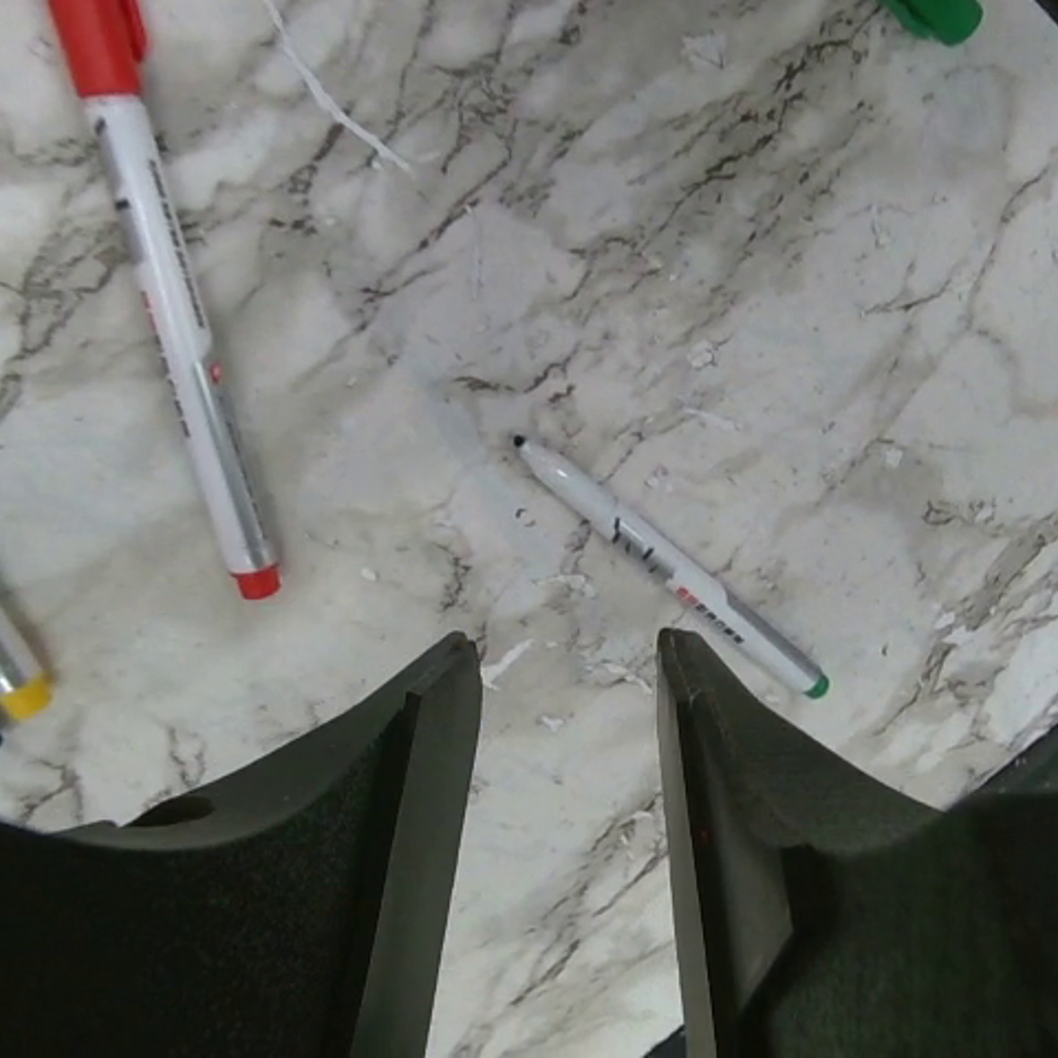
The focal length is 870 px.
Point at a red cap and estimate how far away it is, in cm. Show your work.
Pixel: (117, 34)
Opposite edges: (64, 49), (145, 42)
Apparent size = sqrt((145 - 64)^2 + (49 - 42)^2) = 81 px
Real size: about 1.3 cm
Distance from the camera = focal length * real size / apparent size = 870 * 1.3 / 81 = 14.0 cm
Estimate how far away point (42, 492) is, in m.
0.176
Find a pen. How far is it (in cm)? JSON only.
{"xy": [583, 494], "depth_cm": 21.4}
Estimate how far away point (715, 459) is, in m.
0.233
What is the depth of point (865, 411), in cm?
24.5
